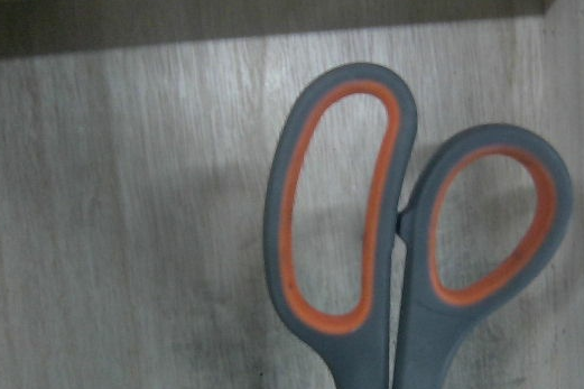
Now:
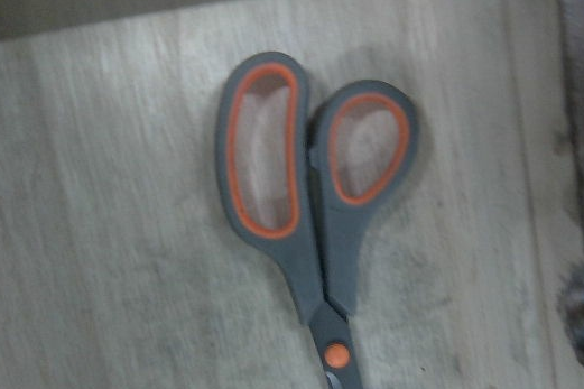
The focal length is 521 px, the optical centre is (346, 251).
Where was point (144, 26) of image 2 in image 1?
[227, 51]
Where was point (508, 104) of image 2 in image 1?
out of view
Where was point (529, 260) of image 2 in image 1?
out of view
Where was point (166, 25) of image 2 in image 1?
[252, 52]
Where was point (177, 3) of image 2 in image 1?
[268, 31]
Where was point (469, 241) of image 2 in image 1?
[553, 318]
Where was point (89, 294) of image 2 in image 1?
[136, 333]
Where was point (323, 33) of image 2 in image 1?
[422, 76]
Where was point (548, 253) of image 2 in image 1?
out of view
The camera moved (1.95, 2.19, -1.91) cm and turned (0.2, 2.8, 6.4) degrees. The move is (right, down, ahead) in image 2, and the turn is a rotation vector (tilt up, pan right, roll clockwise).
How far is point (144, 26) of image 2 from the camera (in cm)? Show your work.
In image 1: (227, 51)
Lens distortion: small
Without the rotation = (227, 51) rotated by (-0.2, -2.8, -6.4) degrees = (178, 67)
Disparity in y = 67 − 26 = 41 px
Pixels from centre = 67 − 251 = -184 px
Depth = (focal length × move down − pixels from centre × move ahead) ÷ disparity = (521 × 2.19 − (-184) × (-1.91)) ÷ 41 = (1140.99 − 351.44) ÷ 41 = 789.55 ÷ 41 = 19.3 cm
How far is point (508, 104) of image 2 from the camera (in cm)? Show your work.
In image 1: out of view, so can't triangulate
Estimated depth ≈ 18.3 cm
